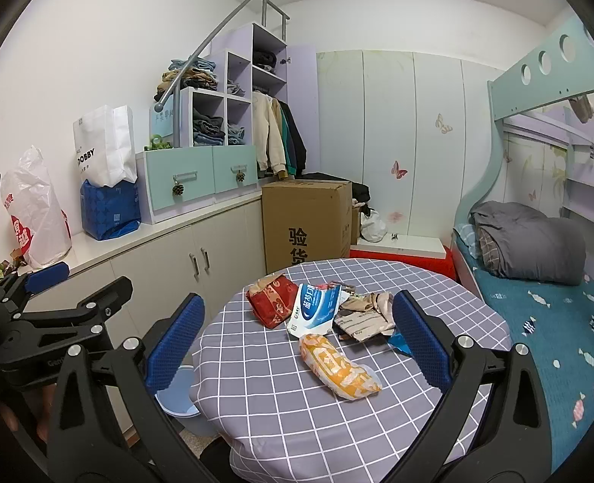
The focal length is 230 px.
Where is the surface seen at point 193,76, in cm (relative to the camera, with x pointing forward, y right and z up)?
(84.8, -50.8, 79.4)

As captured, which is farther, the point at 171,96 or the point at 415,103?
the point at 415,103

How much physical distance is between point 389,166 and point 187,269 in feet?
4.981

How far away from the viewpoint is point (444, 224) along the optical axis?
156.8cm

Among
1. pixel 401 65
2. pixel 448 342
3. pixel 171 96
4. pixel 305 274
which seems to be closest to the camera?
pixel 448 342

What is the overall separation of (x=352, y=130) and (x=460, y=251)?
1.204 meters

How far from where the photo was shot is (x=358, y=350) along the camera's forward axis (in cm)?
34.0

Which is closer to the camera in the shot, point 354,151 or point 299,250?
point 299,250

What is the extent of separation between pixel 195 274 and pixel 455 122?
192.9cm

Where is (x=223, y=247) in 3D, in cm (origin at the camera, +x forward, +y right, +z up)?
(109.2, -35.3, -3.2)

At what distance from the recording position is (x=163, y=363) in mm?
68

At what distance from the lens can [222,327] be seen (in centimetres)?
39.7

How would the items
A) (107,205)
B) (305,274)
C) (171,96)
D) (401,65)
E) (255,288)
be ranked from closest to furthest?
(255,288) < (305,274) < (107,205) < (171,96) < (401,65)

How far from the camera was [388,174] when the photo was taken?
162.9cm

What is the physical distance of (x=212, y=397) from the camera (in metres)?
0.254

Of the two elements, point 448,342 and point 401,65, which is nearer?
point 448,342

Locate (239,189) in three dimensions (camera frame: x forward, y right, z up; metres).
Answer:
(1.273, -0.327, 0.290)

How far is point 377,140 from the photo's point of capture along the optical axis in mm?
1575

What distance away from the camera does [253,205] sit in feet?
4.182

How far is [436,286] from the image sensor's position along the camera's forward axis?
0.483 m

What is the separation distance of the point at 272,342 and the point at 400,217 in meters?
1.622

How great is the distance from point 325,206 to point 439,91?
4.284 feet

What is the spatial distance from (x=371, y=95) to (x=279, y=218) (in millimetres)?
1192
